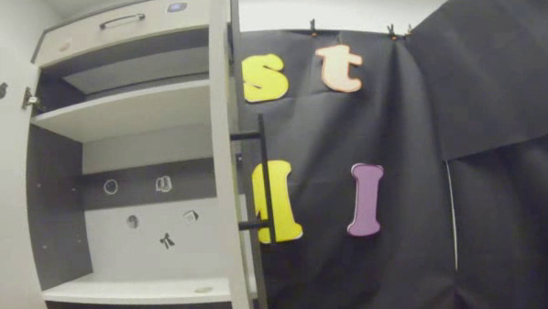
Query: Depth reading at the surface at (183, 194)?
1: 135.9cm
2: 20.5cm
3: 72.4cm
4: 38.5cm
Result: 3: 72.4cm
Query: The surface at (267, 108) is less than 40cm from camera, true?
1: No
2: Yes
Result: 1: No
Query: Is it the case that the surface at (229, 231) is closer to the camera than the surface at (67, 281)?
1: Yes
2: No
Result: 1: Yes
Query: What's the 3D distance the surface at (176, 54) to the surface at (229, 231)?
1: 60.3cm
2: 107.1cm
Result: 1: 60.3cm
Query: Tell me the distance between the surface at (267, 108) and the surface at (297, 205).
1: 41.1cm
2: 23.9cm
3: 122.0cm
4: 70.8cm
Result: 1: 41.1cm
